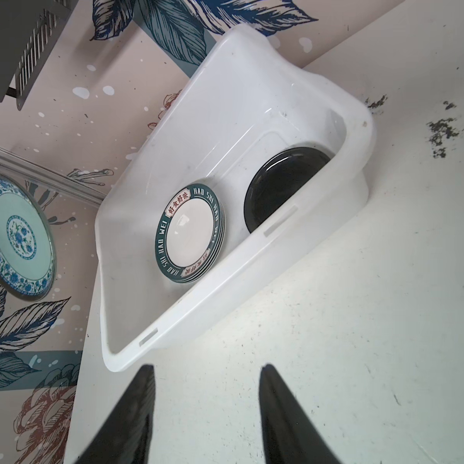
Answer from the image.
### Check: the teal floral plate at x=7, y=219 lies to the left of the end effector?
Yes.

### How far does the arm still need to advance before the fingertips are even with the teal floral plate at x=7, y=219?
Roughly 0.239m.

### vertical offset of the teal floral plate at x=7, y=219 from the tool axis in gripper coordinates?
Down by 0.052m.

